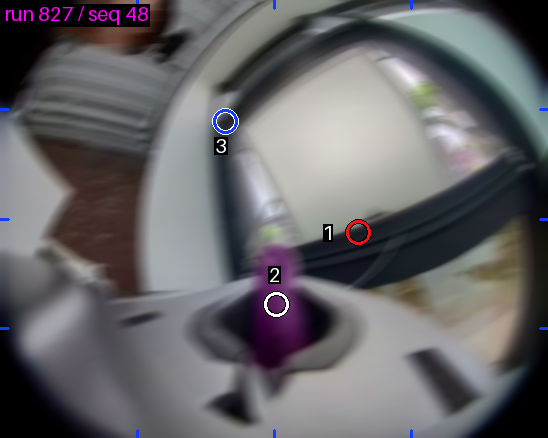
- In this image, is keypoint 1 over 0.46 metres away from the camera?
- No.
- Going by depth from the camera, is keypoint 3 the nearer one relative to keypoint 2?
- No.
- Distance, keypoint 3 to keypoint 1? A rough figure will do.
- 0.78 metres.
